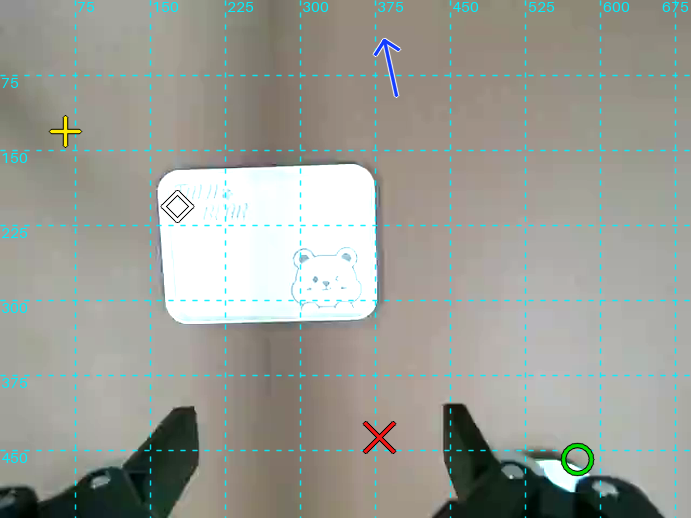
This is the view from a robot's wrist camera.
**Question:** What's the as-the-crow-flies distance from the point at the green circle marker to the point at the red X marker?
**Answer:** approx. 30.0 centimetres

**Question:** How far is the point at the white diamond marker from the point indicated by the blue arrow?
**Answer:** approx. 37.7 centimetres

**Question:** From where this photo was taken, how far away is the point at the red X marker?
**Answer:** approx. 63.0 centimetres

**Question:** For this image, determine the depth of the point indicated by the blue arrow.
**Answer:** approx. 58.1 centimetres

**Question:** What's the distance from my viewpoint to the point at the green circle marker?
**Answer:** approx. 62.5 centimetres

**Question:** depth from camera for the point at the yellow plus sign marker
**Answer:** approx. 60.1 centimetres

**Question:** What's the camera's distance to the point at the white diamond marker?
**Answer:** approx. 60.3 centimetres

